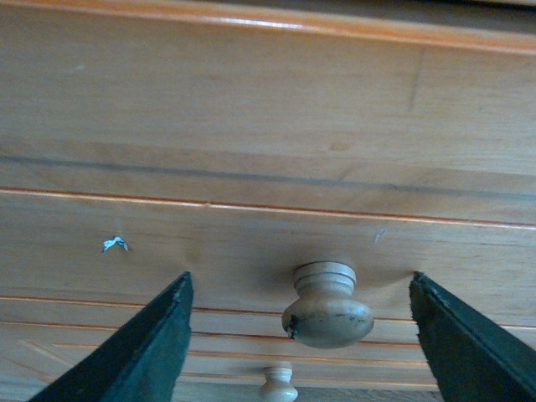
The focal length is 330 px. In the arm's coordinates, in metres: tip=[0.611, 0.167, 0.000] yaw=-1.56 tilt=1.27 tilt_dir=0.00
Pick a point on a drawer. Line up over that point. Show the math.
Drawer: at (219, 252)
Spot straight below the gripper: (295, 279)
Gap right in the image ≈ -0.022 m
Gap up in the image ≈ 0.000 m
Image right, in the arm's axes = (cos(yaw), sin(yaw)) = (cos(-1.56), sin(-1.56)) = (0.011, -1.000)
Image up, in the arm's axes = (-sin(yaw), cos(yaw)) = (1.000, 0.011)
Move = gap right × image right + gap up × image up = -0.022 × (0.011, -1.000) + 0.000 × (1.000, 0.011) = (0.000, 0.022) m
Goal = tip + move = (0.611, 0.167) + (0.000, 0.022) = (0.611, 0.189) m
Length of the move = √(0.000² + 0.022²) = 0.022 m
Lined up before the move (within 0.02 m)? 0.022 ≥ 0.02, so no
